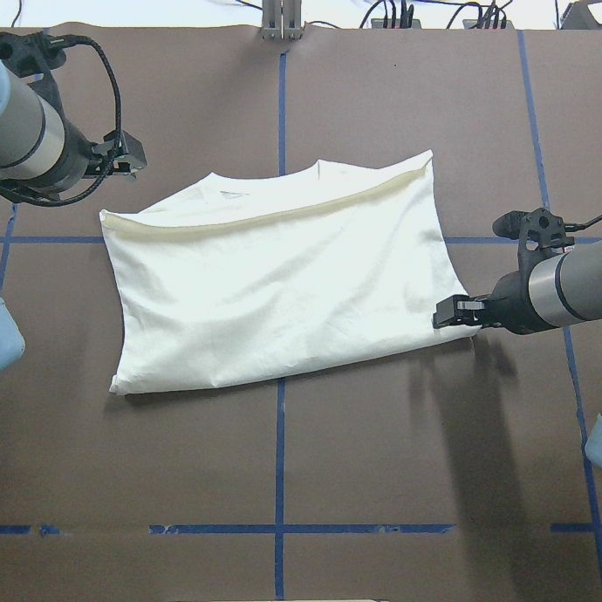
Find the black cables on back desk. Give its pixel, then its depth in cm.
(393, 10), 113.7 cm
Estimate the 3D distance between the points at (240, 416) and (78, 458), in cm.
21.4
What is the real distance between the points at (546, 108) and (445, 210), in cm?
25.8
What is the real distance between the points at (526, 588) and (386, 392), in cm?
28.8
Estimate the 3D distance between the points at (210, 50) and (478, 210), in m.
0.519
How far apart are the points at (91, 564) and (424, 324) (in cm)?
51.8
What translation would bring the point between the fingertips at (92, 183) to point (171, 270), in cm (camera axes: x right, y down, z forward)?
6.1, 9.0, 14.8
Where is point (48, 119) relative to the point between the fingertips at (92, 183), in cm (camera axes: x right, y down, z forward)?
3.3, -0.9, -20.8
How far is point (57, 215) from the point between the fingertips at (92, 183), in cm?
22.7
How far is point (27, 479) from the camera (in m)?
0.772
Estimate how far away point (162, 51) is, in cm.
102.4
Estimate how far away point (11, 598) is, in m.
0.728
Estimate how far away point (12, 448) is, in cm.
78.9
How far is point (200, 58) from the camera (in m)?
1.021
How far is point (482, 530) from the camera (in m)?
0.759
